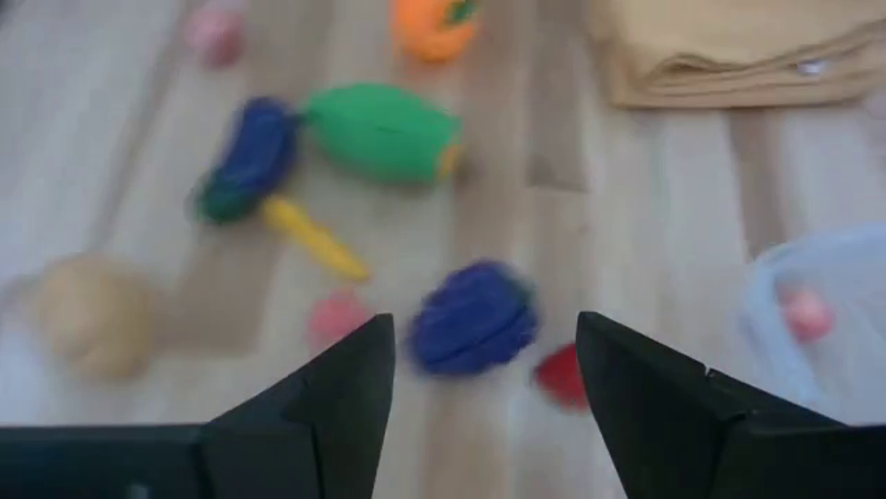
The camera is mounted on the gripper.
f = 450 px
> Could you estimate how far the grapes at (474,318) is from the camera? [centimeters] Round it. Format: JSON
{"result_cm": 19}
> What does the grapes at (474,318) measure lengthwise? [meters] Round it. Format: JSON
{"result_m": 0.06}
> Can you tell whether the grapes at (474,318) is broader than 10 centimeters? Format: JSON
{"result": false}
